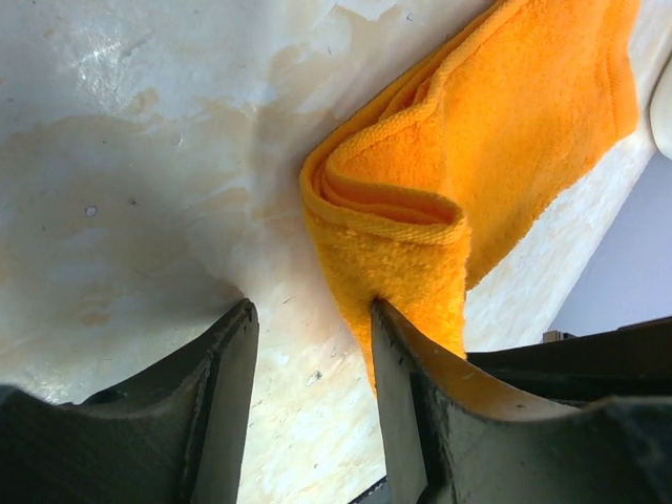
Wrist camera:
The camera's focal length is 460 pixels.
Between the spot at pixel [328, 331] and the spot at pixel [194, 473], the greater distance from the camera belongs to the spot at pixel [328, 331].
The spot at pixel [406, 65] has a depth from the camera of 15.1 centimetres.
The camera is separated from the spot at pixel [44, 32] by 7.4 centimetres.
The camera is separated from the spot at pixel [45, 357] by 10.3 centimetres.
The spot at pixel [653, 228] has a depth from the camera of 66.9 centimetres.
